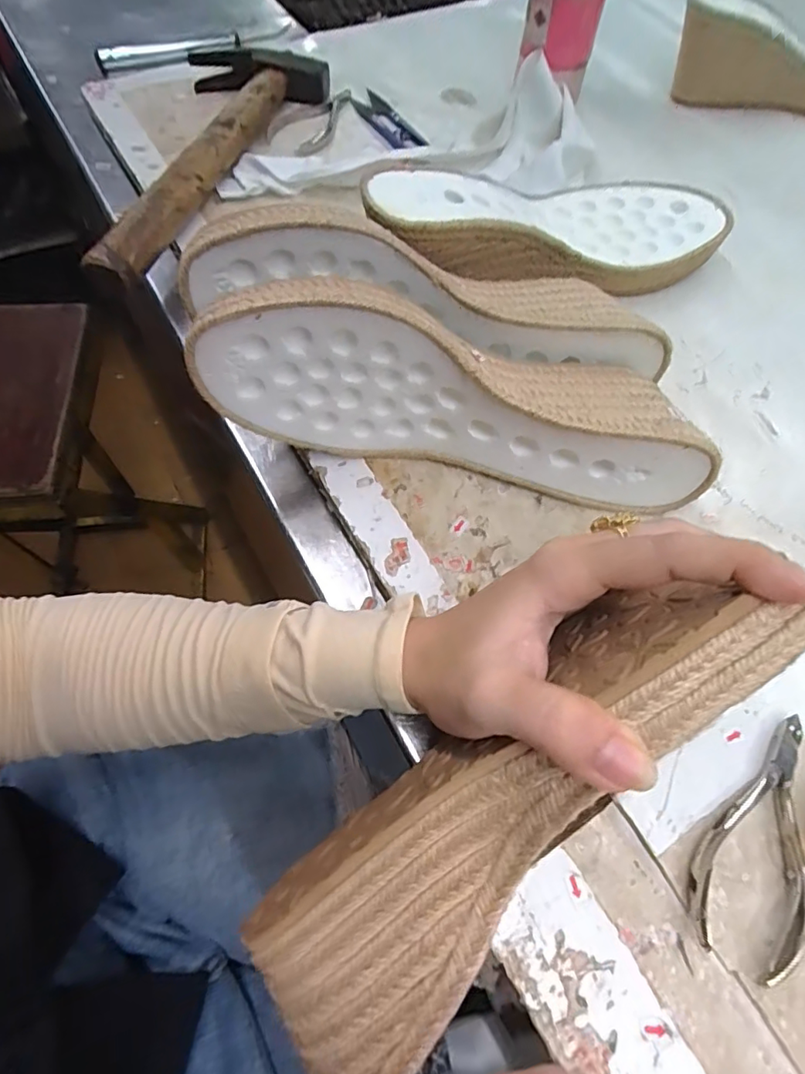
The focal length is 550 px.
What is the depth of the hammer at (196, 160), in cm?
40.2
